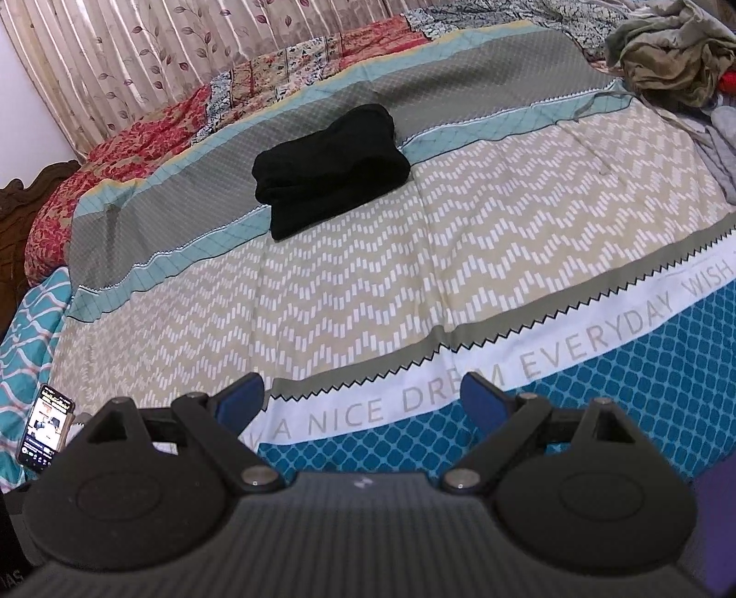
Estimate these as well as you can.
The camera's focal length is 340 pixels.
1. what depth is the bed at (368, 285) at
Maybe 0.333m.
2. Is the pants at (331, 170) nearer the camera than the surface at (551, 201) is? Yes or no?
No.
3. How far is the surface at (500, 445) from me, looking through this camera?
I'd estimate 0.065m.
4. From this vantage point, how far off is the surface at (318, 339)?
0.312m or so.
